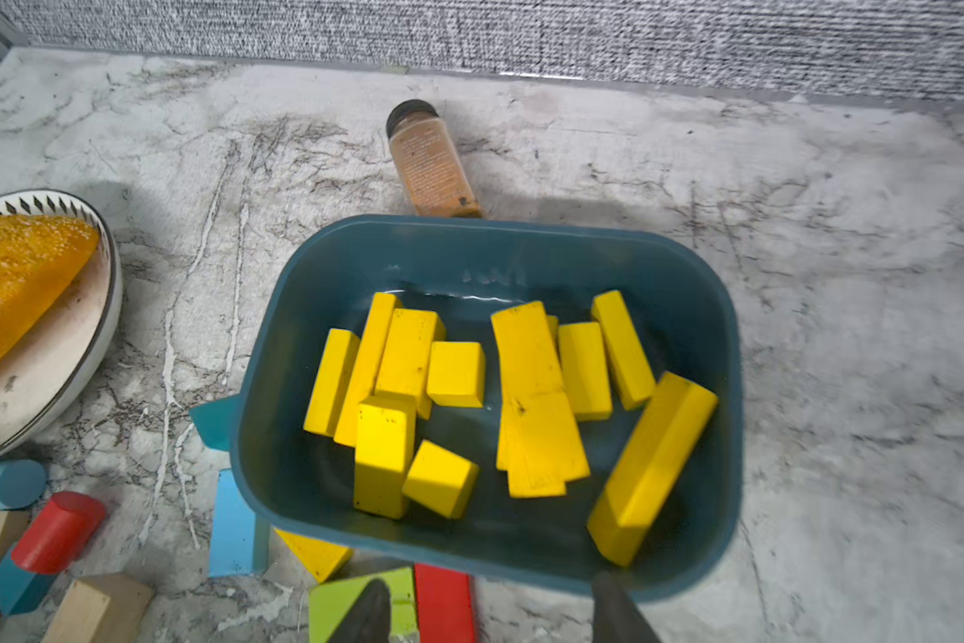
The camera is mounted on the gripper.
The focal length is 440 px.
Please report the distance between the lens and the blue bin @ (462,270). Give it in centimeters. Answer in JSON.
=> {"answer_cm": 28.0}
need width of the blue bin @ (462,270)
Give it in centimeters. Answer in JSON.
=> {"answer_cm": 16.5}
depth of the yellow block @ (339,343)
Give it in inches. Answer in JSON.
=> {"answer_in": 10.7}
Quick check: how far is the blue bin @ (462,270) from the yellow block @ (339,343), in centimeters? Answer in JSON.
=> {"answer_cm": 8.7}
